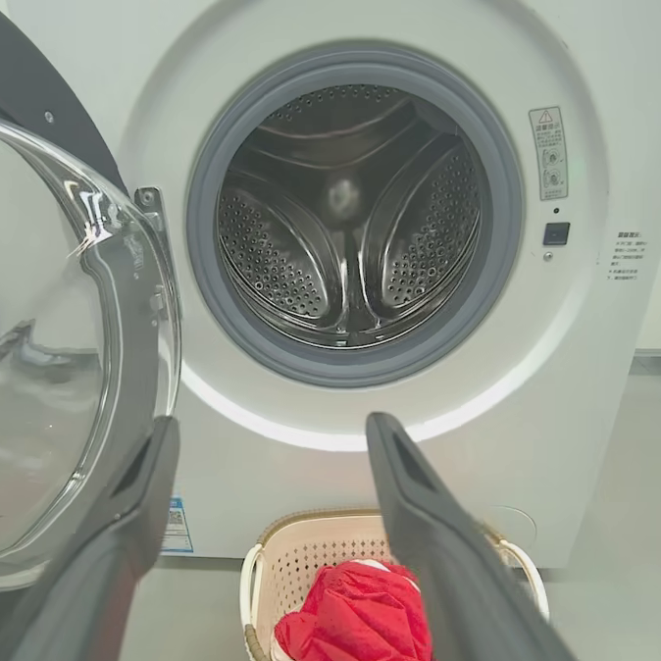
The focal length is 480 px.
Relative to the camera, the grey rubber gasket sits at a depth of 0.41 metres.
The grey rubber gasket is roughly 0.31 metres across.
